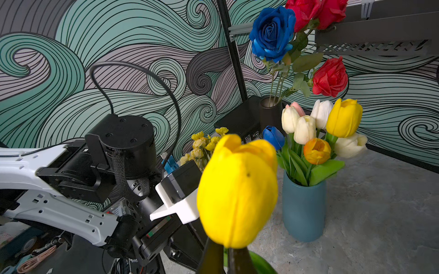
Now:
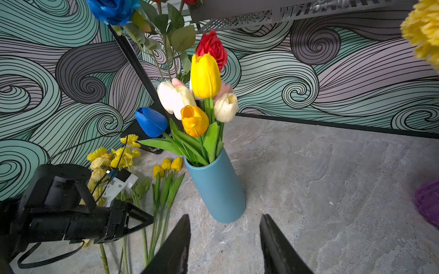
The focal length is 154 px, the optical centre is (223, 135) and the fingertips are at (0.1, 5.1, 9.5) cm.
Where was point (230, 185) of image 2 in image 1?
[316, 210]
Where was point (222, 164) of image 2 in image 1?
[319, 190]
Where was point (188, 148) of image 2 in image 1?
[294, 166]
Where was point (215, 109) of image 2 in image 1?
[338, 144]
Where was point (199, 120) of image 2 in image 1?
[327, 154]
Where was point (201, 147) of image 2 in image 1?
[308, 170]
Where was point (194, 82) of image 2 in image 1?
[332, 122]
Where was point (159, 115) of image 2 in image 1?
[280, 134]
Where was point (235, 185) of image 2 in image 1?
[320, 211]
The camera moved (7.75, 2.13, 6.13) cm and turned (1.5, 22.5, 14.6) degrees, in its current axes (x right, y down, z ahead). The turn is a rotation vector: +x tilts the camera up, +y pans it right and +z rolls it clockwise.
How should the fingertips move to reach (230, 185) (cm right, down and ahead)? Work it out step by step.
Same point in image 1: (316, 210)
Lens distortion: small
Without the rotation = (316, 210) rotated by (-1.5, -22.5, -14.6) degrees = (261, 188)
Parallax in x = 261 - 230 = 31 px
Pixels from centre = 261 - 223 = 38 px
Depth = (focal length * move right - pixels from centre * move ahead) / parallax = (154 * 7.75 - 38 * 6.13) / 31 = (1193.5 - 232.94) / 31 = 960.56 / 31 = 31.0 cm
Right of the camera ~ 1.4 cm
Down from the camera ~ 9.3 cm
Offset = (right, down, depth) - fingertips = (1.4, 9.3, 31.0) - (0.1, 5.1, 9.5) = (1.3, 4.2, 21.5) cm
Would closing now pinch that exact spot? no
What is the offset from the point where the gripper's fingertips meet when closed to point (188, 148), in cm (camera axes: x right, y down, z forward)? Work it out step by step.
Same point in image 1: (294, 166)
Lens distortion: small
Without the rotation = (294, 166) rotated by (-1.5, -22.5, -14.6) degrees = (235, 157)
Parallax in x = 235 - 188 = 47 px
Pixels from centre = 235 - 223 = 12 px
Depth = (focal length * move right - pixels from centre * move ahead) / parallax = (154 * 7.75 - 12 * 6.13) / 47 = (1193.5 - 73.56) / 47 = 1119.94 / 47 = 23.8 cm
Right of the camera ~ -5.4 cm
Down from the camera ~ 1.8 cm
Offset = (right, down, depth) - fingertips = (-5.4, 1.8, 23.8) - (0.1, 5.1, 9.5) = (-5.5, -3.3, 14.3) cm
Would closing now pinch that exact spot? no
